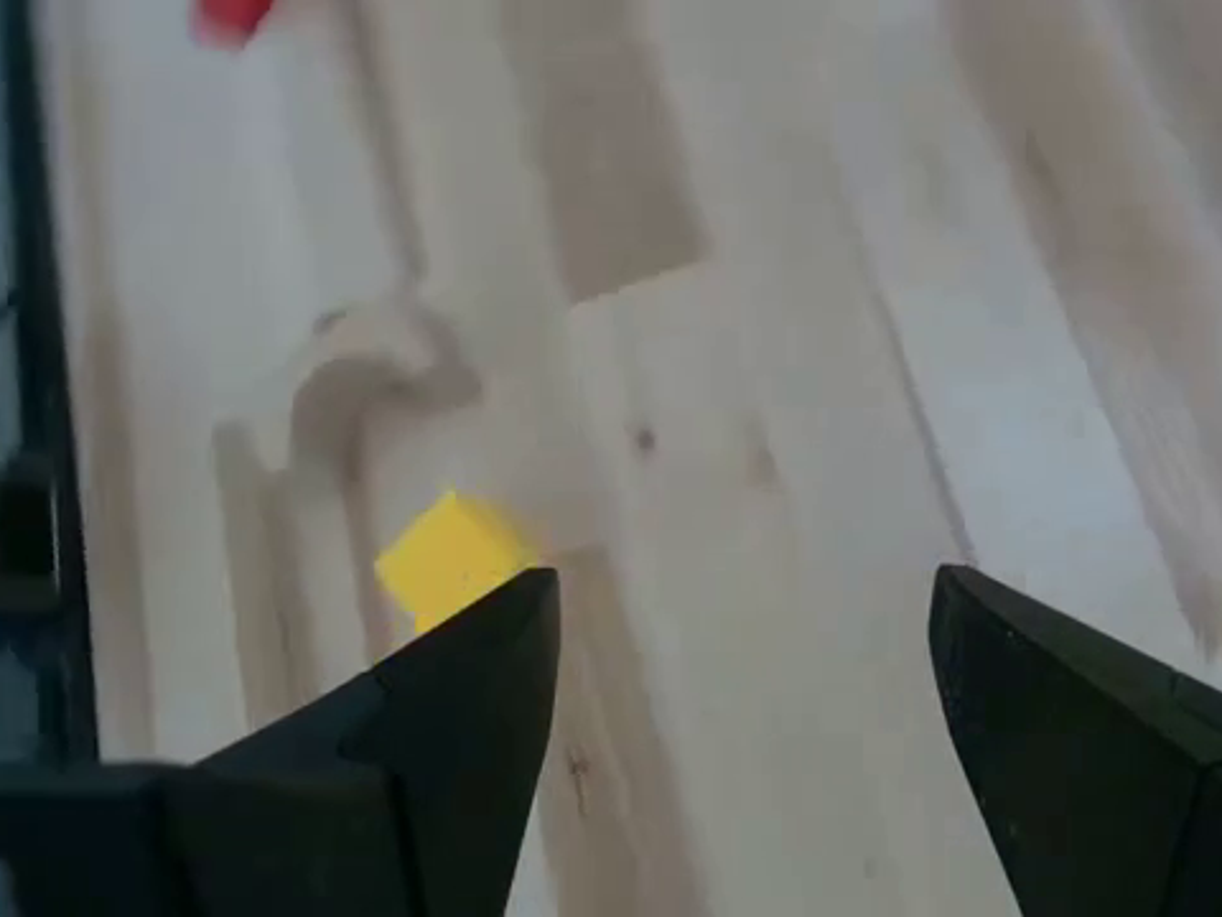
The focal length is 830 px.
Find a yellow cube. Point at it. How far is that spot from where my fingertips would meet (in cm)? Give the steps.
Where the fingertips would meet: pixel (747, 605), depth ≈ 10.9 cm
Yellow cube: pixel (459, 551), depth ≈ 21.8 cm
Ahead = object depth - fingertip depth = 21.8 - 10.9 = 10.9 cm
Right of the fingertips ≈ -6.5 cm
Down from the fingertips ≈ 0.5 cm
Total distance = √(ahead² + right² + down²) = √(10.9² + (-6.5)² + 0.5²) = 12.7 cm
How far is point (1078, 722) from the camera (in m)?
0.07
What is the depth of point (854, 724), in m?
0.21
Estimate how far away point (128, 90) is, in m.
0.32
